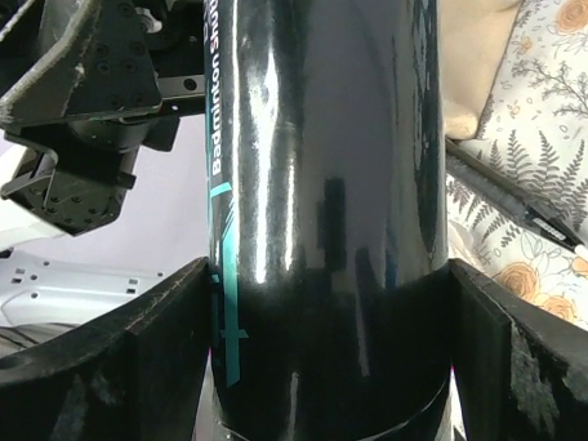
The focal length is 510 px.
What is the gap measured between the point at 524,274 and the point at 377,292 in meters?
0.298

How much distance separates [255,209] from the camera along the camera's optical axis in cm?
11.5

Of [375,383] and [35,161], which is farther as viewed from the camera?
[35,161]

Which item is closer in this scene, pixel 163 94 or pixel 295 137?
pixel 295 137

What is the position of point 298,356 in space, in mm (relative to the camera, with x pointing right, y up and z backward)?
(1, -29, -109)

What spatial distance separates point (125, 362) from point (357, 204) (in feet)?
0.182

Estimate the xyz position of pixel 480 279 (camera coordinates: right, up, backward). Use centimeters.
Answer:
(4.5, -1.4, -11.8)

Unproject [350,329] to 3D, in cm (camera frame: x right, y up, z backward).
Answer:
(1.2, -2.3, -10.8)

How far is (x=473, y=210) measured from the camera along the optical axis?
1.417ft

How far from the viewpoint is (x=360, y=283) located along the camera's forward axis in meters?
0.109

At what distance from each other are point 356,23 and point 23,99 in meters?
0.119

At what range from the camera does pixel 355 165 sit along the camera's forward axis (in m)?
0.111

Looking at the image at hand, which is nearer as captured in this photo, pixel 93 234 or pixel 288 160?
pixel 288 160

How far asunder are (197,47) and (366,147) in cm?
16.1

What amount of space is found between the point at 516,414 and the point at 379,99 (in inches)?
2.74

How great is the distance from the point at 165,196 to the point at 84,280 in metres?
0.314

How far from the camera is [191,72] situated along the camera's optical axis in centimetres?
24.1

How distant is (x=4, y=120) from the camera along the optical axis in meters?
0.182

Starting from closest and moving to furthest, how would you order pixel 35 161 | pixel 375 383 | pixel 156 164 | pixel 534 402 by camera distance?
pixel 534 402 < pixel 375 383 < pixel 35 161 < pixel 156 164

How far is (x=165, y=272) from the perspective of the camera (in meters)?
0.857

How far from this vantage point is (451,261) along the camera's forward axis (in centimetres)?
13.6

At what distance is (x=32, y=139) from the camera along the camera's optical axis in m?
0.304

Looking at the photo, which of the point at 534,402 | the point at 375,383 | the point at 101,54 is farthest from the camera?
the point at 101,54
